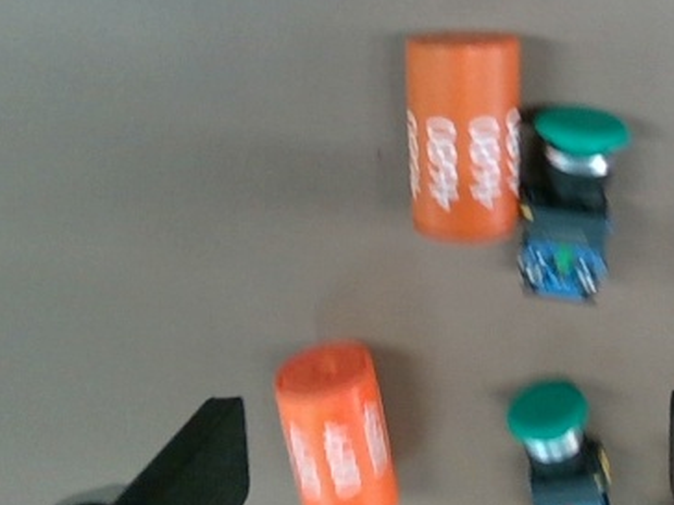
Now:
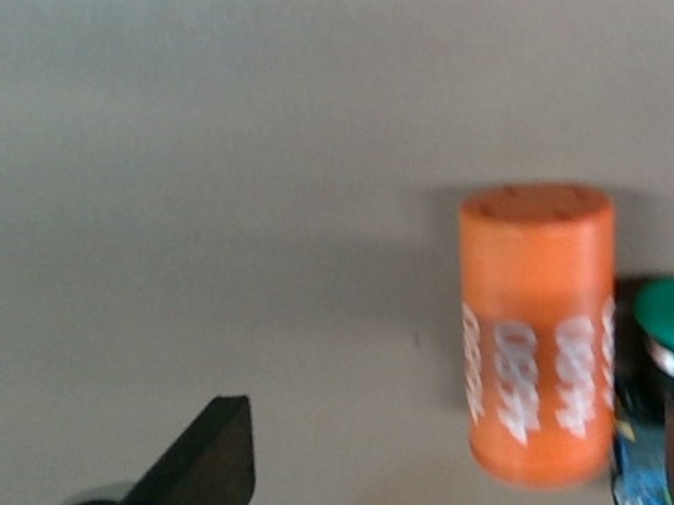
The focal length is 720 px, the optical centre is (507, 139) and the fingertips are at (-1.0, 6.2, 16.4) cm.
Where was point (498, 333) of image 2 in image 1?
[429, 127]
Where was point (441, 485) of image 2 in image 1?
[396, 266]
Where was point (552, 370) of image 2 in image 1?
[467, 155]
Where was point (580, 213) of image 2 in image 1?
[491, 42]
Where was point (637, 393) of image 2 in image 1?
[539, 192]
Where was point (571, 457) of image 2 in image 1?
[481, 223]
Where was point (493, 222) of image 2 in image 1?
[428, 46]
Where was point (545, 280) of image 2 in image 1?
[463, 87]
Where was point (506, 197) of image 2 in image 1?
[442, 36]
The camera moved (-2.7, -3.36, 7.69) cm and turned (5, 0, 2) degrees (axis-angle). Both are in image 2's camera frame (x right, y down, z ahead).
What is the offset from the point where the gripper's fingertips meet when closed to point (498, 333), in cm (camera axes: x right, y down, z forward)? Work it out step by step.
Same point in image 1: (429, 127)
Lens distortion: small
With the camera's turn undone = (429, 127) rotated by (-5, 0, -2) degrees = (430, 193)
Shift in y = 193 - 333 = -140 px
Pixels from centre = 193 - 139 = 54 px
Depth = (focal length · move down - pixels from centre · move ahead) / shift = (720 · (-3.36) - 54 · 7.69) / (-140) = (-2419.2 - 415.26) / (-140) = -2834.46 / (-140) = 20.2 cm
Right of the camera = (x - centre x) · depth / focal length = (498 - 507) · 20.2 / 720 = -0.3 cm
Down from the camera = (y - centre y) · depth / focal length = (333 - 139) · 20.2 / 720 = 5.4 cm
Offset = (right, down, depth) - fingertips = (-0.3, 5.4, 20.2) - (-1.0, 6.2, 16.4) = (0.7, -0.8, 3.8) cm
Is that point where the fingertips would close? no
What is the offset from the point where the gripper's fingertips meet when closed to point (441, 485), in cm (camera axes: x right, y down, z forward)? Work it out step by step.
Same point in image 1: (396, 266)
Lens distortion: small
With the camera's turn undone = (396, 266) rotated by (-5, 0, -2) degrees = (400, 336)
Shift in y = 336 - 485 = -149 px
Pixels from centre = 336 - 139 = 197 px
Depth = (focal length · move down - pixels from centre · move ahead) / shift = (720 · (-3.36) - 197 · 7.69) / (-149) = (-2419.2 - 1514.93) / (-149) = -3934.13 / (-149) = 26.4 cm
Right of the camera = (x - centre x) · depth / focal length = (441 - 507) · 26.4 / 720 = -2.4 cm
Down from the camera = (y - centre y) · depth / focal length = (485 - 139) · 26.4 / 720 = 12.7 cm
Offset = (right, down, depth) - fingertips = (-2.4, 12.7, 26.4) - (-1.0, 6.2, 16.4) = (-1.4, 6.5, 10.0) cm
Is that point where the fingertips would close? no
